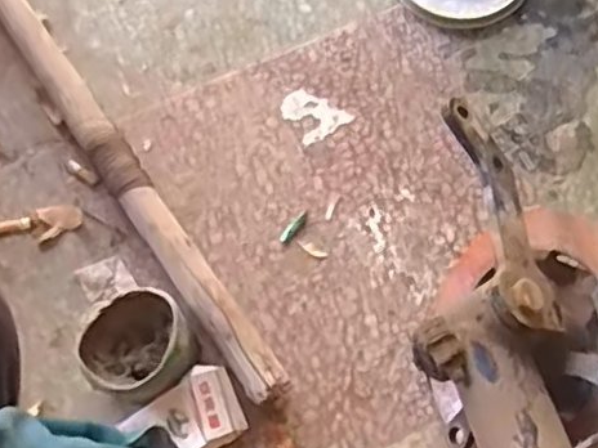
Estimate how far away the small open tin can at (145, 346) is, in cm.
62.5
